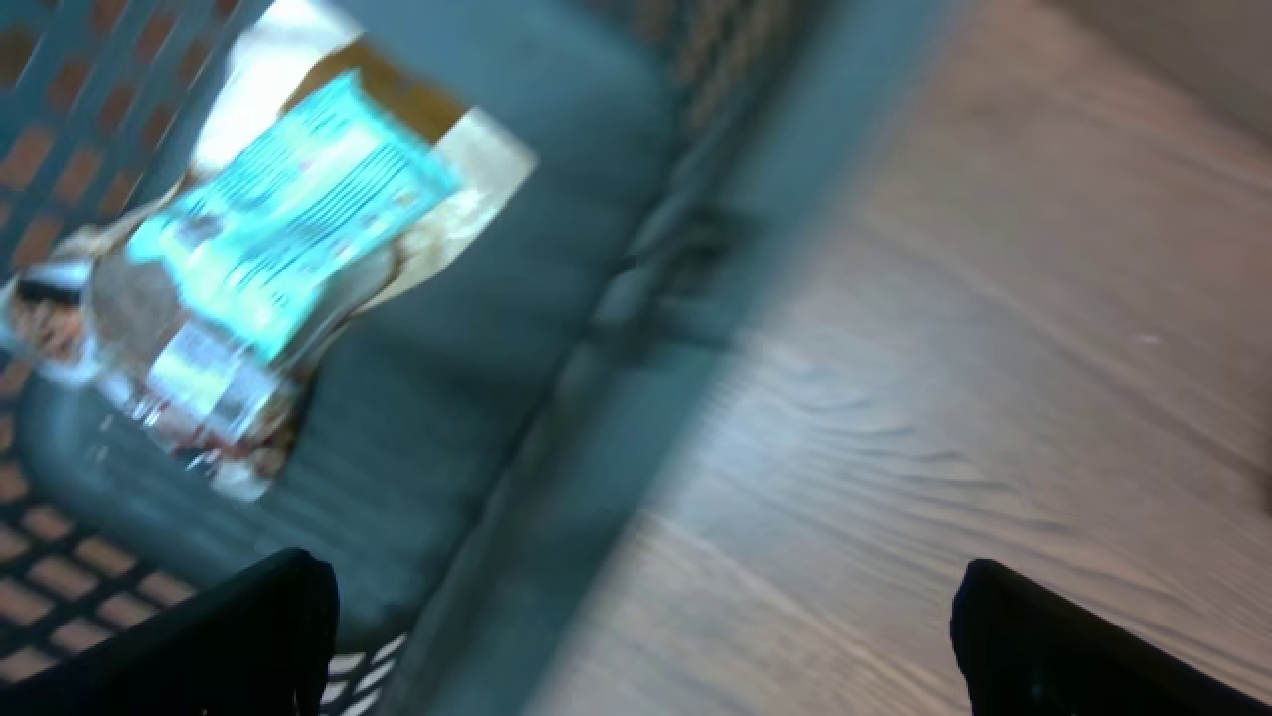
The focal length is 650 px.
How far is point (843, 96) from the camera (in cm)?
37.6
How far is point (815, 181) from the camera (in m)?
0.377
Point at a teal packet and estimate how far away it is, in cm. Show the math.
Location: (338, 179)
Opposite edges: (189, 309), (393, 119)
Size in pixels = √((393 - 189)² + (309 - 119)²) = 279 px
Real size ≈ 13.2 cm
Distance from the camera = focal length × real size / size in pixels = 650 × 13.2 / 279 = 30.8 cm
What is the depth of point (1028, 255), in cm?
38.2
